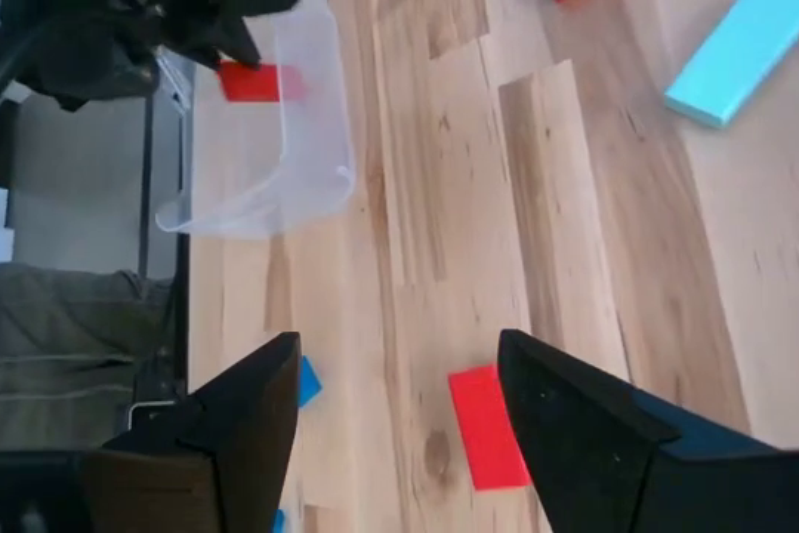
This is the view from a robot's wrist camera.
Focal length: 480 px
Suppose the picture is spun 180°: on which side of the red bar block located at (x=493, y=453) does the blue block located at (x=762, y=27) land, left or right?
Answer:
left
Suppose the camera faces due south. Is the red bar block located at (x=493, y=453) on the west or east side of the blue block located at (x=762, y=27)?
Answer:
east
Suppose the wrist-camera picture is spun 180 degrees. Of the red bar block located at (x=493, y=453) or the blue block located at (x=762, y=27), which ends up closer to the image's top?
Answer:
the red bar block
